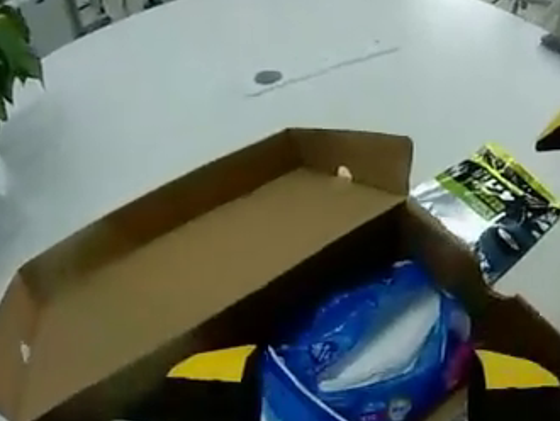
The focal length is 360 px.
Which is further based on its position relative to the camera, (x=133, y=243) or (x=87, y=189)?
(x=87, y=189)

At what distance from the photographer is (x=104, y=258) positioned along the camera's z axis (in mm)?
291

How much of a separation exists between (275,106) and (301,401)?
35.3 centimetres

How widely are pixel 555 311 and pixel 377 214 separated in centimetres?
19.1

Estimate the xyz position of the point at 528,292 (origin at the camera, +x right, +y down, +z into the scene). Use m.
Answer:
(0.206, 0.075, 0.244)

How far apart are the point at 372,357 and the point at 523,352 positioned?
0.093 meters

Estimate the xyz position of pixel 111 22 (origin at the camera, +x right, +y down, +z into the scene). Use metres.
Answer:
(-1.371, -1.344, 2.236)

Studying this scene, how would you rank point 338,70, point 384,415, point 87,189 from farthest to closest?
point 338,70 → point 87,189 → point 384,415

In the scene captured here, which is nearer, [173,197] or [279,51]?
[173,197]

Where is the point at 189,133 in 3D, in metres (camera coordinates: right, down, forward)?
(-0.115, -0.092, 0.428)

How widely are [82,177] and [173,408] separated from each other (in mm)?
408

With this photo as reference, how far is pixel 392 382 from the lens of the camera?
7.06 inches

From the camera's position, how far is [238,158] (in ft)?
1.053

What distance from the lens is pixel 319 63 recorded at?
507 mm

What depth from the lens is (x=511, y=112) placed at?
398mm

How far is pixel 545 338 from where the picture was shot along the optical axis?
148mm

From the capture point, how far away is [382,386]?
18.0 cm

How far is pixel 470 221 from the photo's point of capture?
0.975 ft

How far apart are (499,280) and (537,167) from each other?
17.4 centimetres

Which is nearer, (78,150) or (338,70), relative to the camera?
(78,150)

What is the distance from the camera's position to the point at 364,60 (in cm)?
50.6

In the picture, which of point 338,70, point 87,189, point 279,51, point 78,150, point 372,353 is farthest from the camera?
point 279,51

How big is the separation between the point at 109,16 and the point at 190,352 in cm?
276.3
